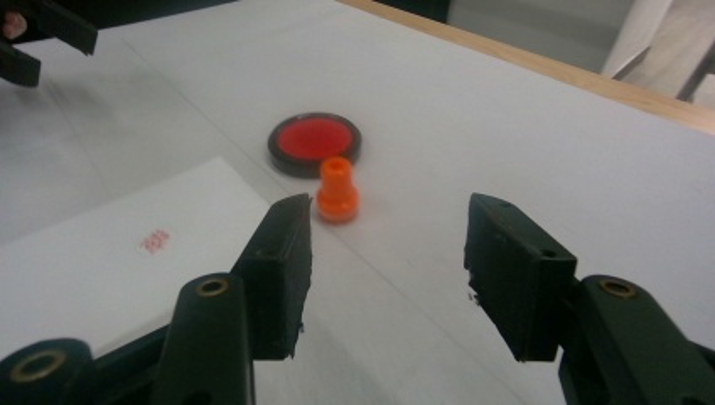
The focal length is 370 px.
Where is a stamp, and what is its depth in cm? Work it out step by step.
Pixel: (336, 193)
Edges: (337, 156), (337, 223)
Size in the image = 223 - 156 = 67 px
Real size ≈ 4.1 cm
Distance = focal length * real size / size in the image = 370 * 4.1 / 67 = 22.6 cm
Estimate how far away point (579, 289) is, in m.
0.070
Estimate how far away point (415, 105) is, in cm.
33.3
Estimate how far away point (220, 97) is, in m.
0.343
